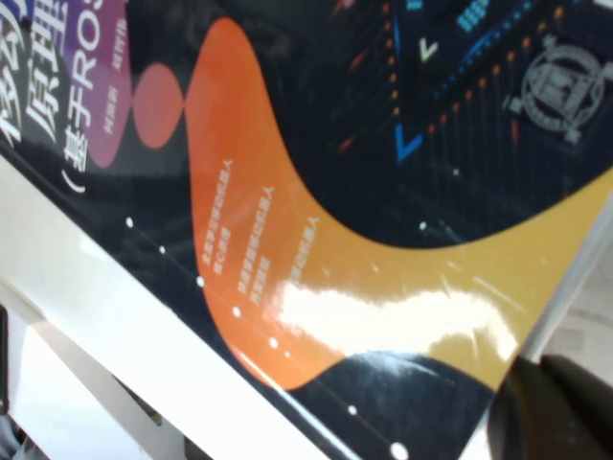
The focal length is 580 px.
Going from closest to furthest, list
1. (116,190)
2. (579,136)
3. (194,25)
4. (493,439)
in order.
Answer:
(579,136), (493,439), (194,25), (116,190)

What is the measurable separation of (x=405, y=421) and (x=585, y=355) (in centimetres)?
4.2

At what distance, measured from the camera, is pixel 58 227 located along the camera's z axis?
1.178 ft

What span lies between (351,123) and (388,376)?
0.055 meters

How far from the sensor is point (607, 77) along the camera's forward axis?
90 mm

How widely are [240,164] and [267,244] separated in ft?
0.067

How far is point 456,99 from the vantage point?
0.344ft

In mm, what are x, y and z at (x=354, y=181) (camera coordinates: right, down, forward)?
(11, -13, 121)

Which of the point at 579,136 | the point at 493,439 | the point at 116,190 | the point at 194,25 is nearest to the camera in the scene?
the point at 579,136

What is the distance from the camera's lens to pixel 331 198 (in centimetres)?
12.6

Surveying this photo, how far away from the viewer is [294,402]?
14.9cm

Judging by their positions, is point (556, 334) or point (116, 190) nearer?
point (556, 334)

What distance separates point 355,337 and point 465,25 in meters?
0.068

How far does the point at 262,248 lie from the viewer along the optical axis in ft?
0.468

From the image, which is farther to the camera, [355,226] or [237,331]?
[237,331]

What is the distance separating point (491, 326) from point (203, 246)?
79 mm

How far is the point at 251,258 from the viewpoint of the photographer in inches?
5.75

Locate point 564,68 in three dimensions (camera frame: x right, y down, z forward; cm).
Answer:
(4.2, -2.8, 9.4)

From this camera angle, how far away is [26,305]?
415mm

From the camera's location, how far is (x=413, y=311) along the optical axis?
0.120 m

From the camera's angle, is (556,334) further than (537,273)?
Yes

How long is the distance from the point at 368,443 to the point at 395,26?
3.61 inches

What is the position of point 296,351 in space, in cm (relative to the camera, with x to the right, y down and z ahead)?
(-0.2, 2.7, 14.4)
